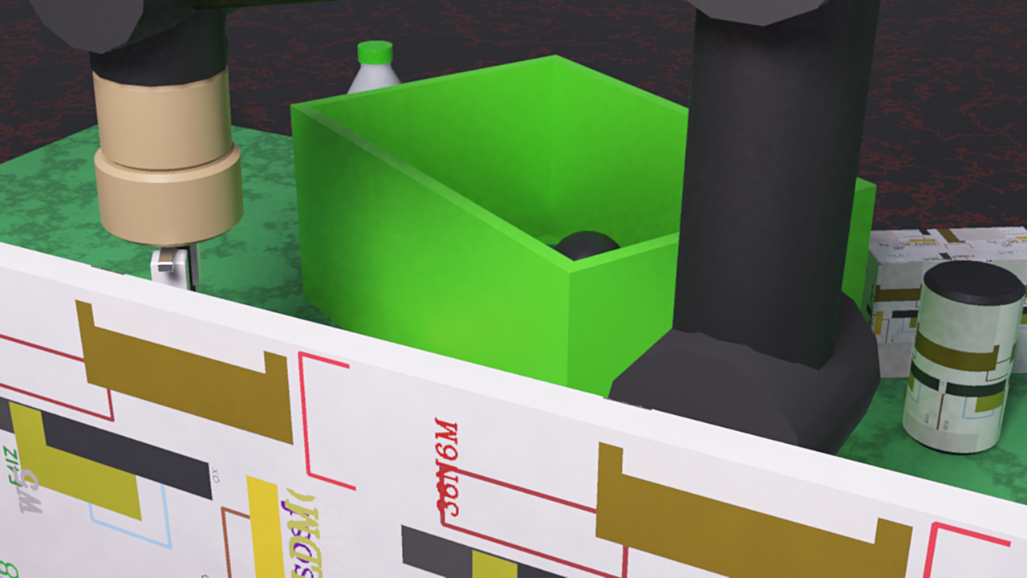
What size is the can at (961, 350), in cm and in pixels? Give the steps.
Actual size ≈ 13.4 cm
Edges: (944, 452), (978, 260)
Size in pixels = √((978 - 944)² + (452 - 260)²) = 195 px
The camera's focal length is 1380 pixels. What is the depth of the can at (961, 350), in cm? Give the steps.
Distance from the camera = focal length · actual size / size in pixels = 1380 · 13.4 / 195 = 94.8 cm
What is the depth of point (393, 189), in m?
0.985
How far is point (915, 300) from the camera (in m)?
1.023
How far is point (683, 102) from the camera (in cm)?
366.7
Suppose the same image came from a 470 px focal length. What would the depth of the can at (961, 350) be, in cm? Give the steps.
Distance from the camera = focal length · actual size / size in pixels = 470 · 13.4 / 195 = 32.3 cm
